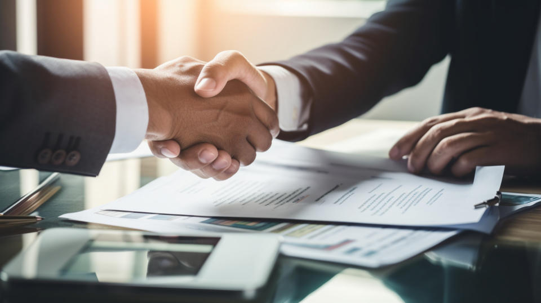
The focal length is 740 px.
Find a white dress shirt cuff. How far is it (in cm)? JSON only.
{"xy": [128, 110], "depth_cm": 60.3}
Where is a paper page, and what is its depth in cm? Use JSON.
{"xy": [317, 194], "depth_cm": 60.0}
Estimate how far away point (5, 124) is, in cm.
53.9
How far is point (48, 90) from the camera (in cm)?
55.3
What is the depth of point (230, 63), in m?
0.69
